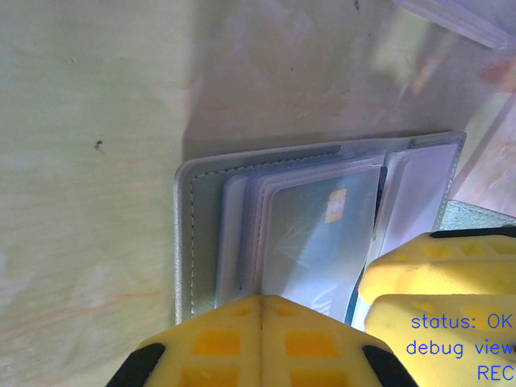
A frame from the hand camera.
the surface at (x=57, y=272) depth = 66 mm
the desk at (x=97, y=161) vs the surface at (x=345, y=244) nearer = The desk at (x=97, y=161)
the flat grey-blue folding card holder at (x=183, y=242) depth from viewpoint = 82 mm
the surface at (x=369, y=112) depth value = 112 mm
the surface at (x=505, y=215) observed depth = 173 mm
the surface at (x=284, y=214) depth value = 87 mm
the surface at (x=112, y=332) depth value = 80 mm
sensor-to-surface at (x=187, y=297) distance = 90 mm
